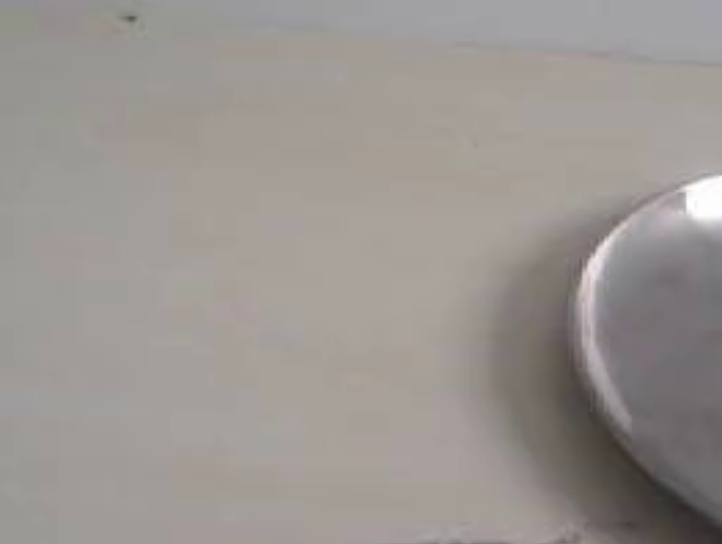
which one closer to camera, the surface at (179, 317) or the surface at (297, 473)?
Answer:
surface at (297, 473)
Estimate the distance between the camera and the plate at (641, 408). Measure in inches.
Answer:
16.3
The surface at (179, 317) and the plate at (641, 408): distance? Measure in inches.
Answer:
6.2
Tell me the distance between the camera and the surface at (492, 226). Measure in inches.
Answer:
20.8
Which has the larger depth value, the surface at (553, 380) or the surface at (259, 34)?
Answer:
surface at (259, 34)
